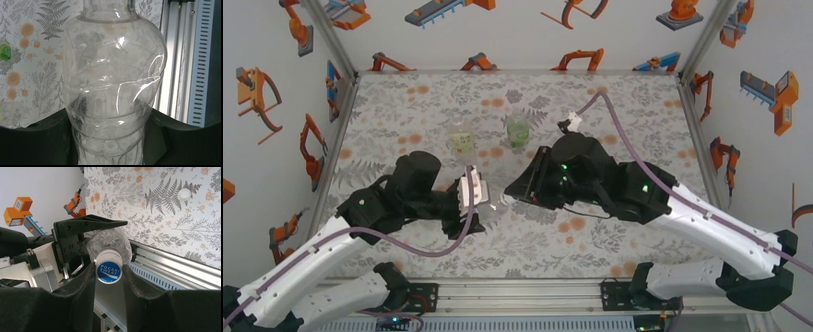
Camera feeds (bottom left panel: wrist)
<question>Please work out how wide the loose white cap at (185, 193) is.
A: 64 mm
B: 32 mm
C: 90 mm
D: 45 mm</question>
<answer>B</answer>
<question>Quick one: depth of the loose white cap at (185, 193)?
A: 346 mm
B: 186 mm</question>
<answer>A</answer>
